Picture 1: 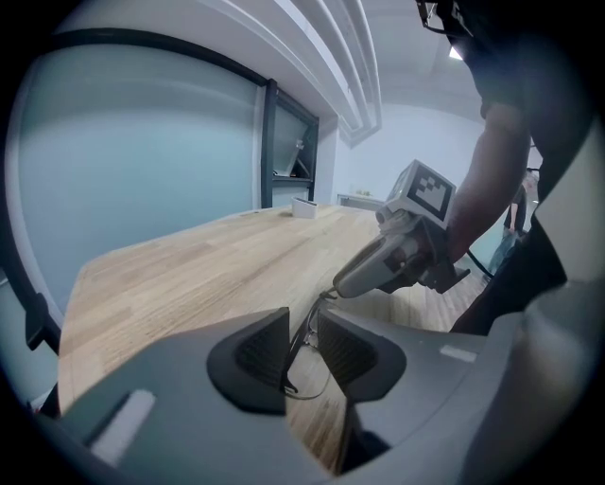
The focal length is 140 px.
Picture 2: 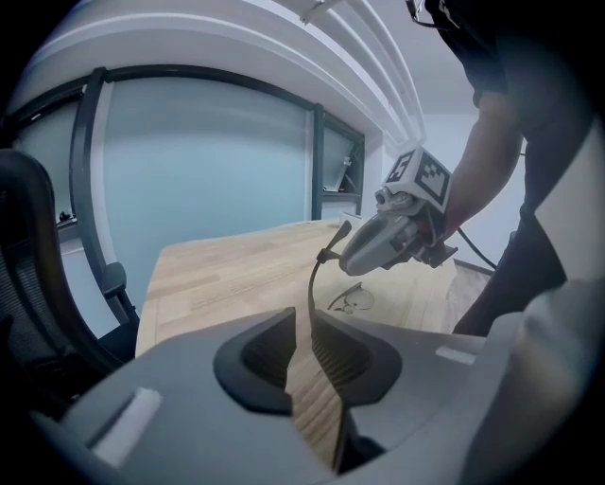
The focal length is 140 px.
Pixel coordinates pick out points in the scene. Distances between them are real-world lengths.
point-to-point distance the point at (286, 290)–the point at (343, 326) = 19.7 cm
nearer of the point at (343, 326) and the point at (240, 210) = the point at (343, 326)
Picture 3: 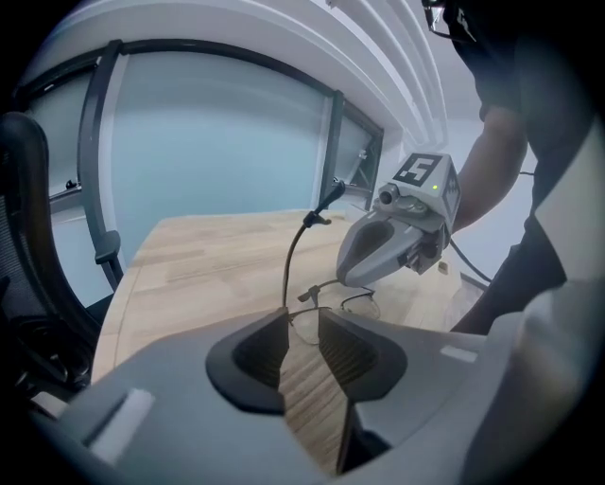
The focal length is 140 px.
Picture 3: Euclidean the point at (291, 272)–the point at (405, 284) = 23.5 cm
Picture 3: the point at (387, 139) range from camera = 151.1 cm
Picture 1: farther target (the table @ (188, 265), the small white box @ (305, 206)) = the small white box
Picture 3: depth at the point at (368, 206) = 195.2 cm
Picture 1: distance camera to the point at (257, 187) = 121.1 cm
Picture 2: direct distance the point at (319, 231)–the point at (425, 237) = 55.3 cm
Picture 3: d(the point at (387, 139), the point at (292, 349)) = 233.7 cm
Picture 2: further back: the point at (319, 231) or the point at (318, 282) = the point at (319, 231)
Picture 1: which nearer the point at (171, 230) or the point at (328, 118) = the point at (171, 230)
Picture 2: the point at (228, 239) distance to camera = 55.5 cm
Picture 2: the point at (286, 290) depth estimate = 26.3 cm
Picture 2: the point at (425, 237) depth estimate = 15.4 cm
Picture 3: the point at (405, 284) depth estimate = 25.0 cm
